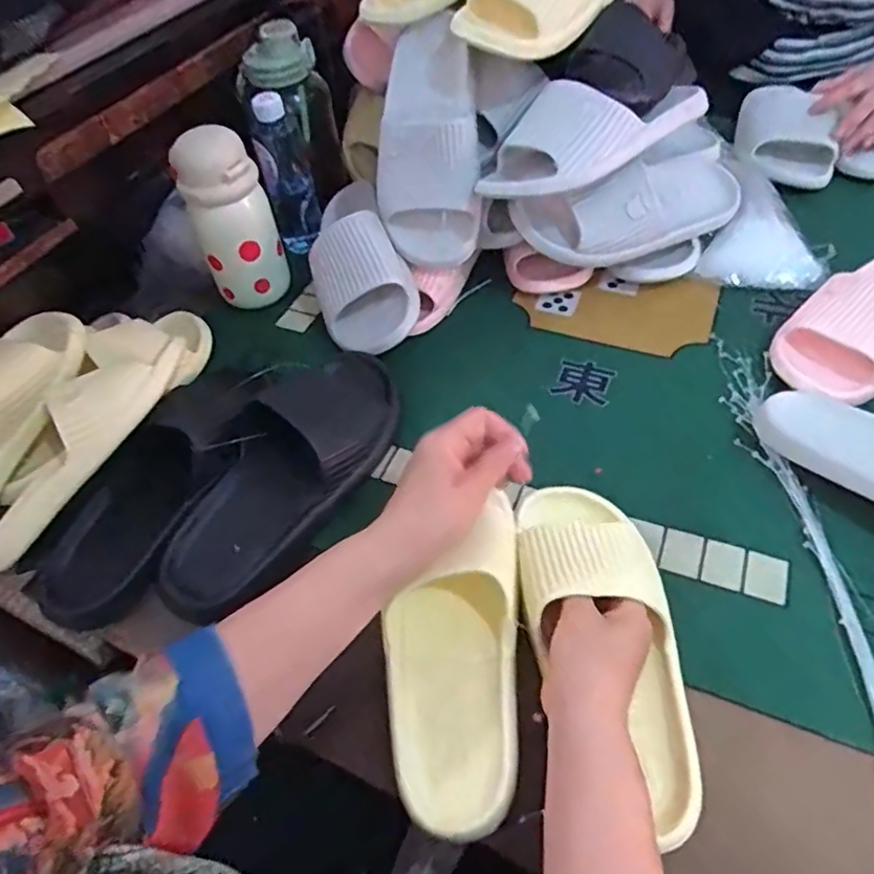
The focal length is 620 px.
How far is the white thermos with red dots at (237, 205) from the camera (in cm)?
66.1
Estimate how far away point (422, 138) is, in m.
0.614
